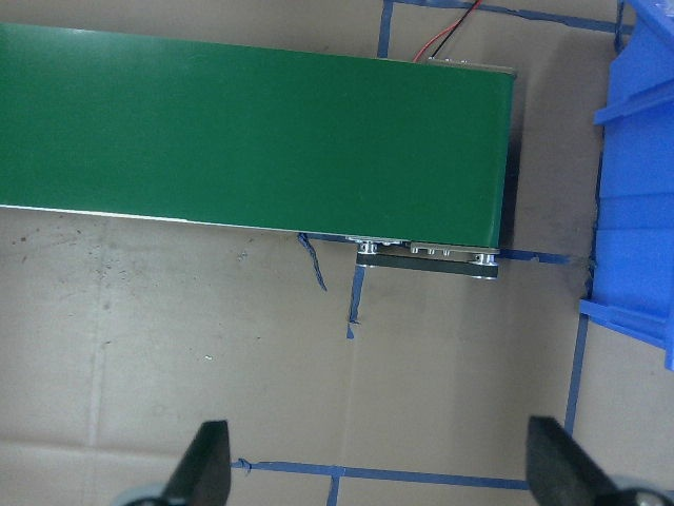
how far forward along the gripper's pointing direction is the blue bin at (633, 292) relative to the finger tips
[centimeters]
27.2cm or so.
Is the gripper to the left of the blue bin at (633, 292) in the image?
Yes.
